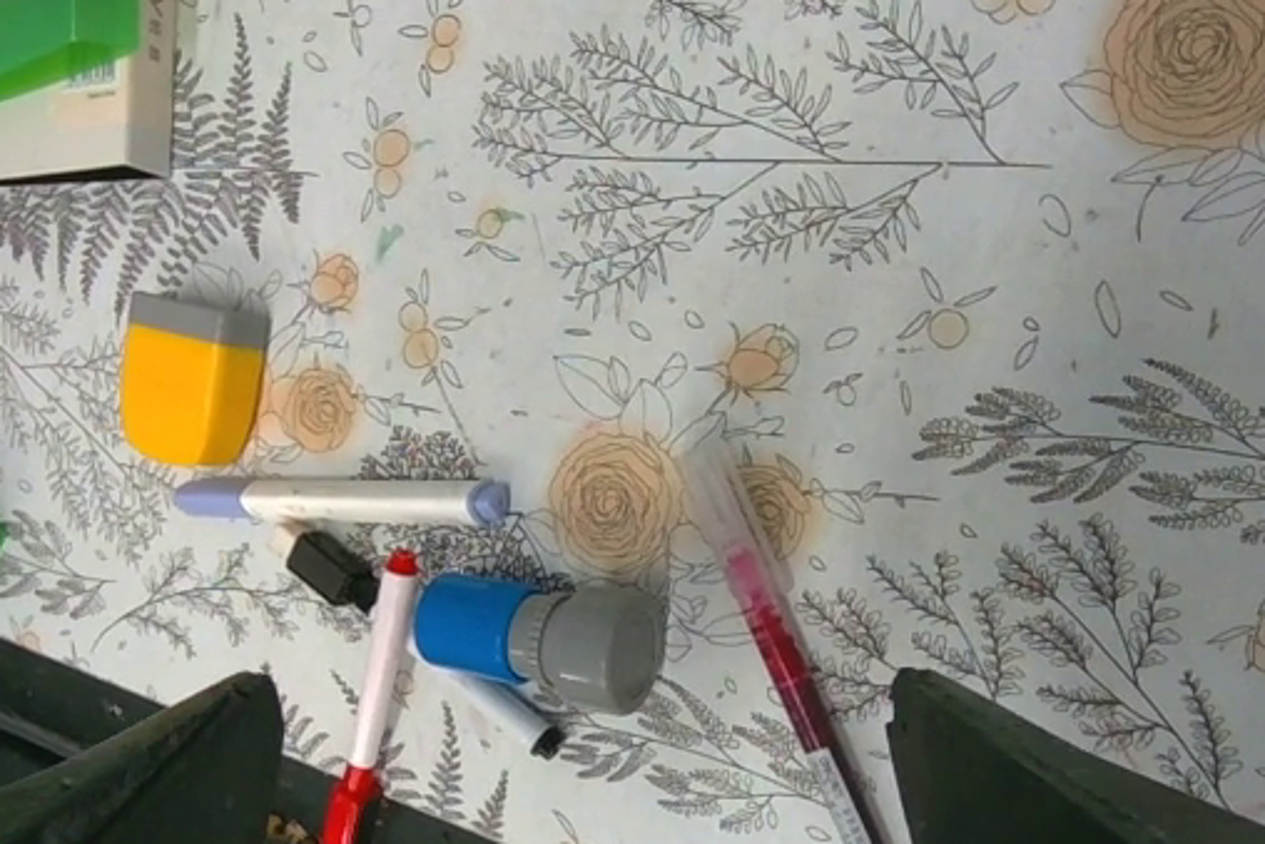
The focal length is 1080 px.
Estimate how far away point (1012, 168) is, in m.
0.25
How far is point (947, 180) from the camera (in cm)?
25.5
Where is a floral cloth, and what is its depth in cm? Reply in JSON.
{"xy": [1116, 260], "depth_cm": 24.0}
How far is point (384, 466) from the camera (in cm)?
33.2
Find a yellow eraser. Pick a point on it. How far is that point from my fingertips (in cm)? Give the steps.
Where the fingertips would meet: pixel (582, 697), depth ≈ 14.9 cm
Yellow eraser: pixel (192, 347), depth ≈ 33.5 cm
Ahead = object depth − fingertip depth = 33.5 − 14.9 = 18.6 cm
Right of the fingertips ≈ -12.2 cm
Down from the fingertips ≈ -8.6 cm
Straight-line distance = √(ahead² + right² + down²) = √(18.6² + (-12.2)² + (-8.6)²) = 23.8 cm
